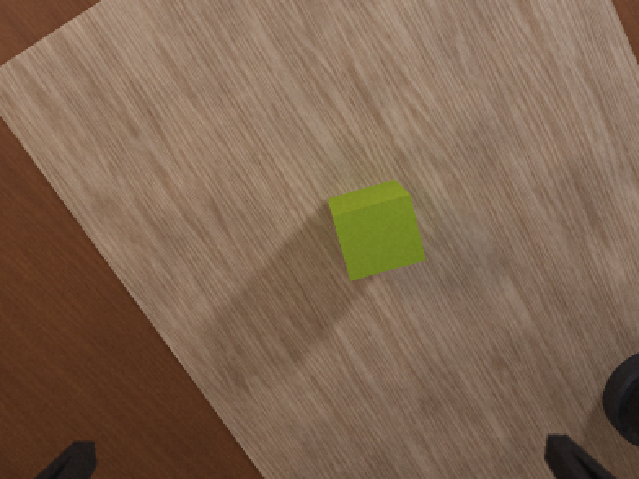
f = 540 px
Along the camera's depth axis, how much farther is the spot at (x=224, y=364) than the spot at (x=201, y=57)?
(A) 7.1 centimeters
(B) 0.8 centimeters
(C) 1.7 centimeters
(D) 3.5 centimeters
A

Taking depth into account, what's the distance between the block at pixel (x=377, y=228) and the spot at (x=344, y=409)?
(A) 10.7 centimeters
(B) 61.7 centimeters
(C) 19.2 centimeters
(D) 34.4 centimeters
C

The block at pixel (x=377, y=228) — depth?
(A) 37.7 centimeters
(B) 66.4 centimeters
A

Determine the distance from the spot at (x=178, y=285) to the spot at (x=238, y=189).
(A) 2.0 centimeters
(B) 9.6 centimeters
(C) 3.4 centimeters
(D) 5.7 centimeters
B

What distance is the spot at (x=344, y=409) from the camera at?
(A) 30.9 centimeters
(B) 48.5 centimeters
B

How far away does the spot at (x=238, y=189) sit from the point where this was shot?
(A) 84.7 centimeters
(B) 42.6 centimeters
B

Range to the spot at (x=634, y=5)?
(A) 76.8 centimeters
(B) 40.0 centimeters
B

